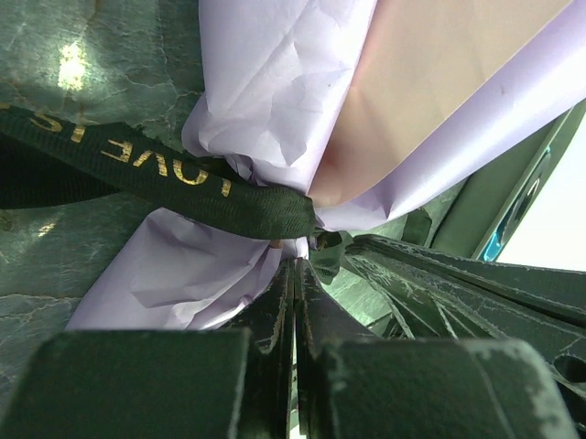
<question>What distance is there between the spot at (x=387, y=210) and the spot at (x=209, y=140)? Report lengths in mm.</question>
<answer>65 millimeters</answer>
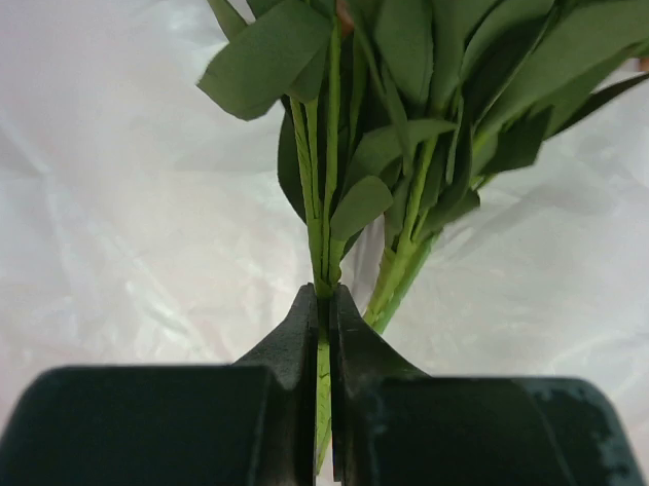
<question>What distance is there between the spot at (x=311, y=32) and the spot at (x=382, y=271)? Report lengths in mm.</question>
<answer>83 millimeters</answer>
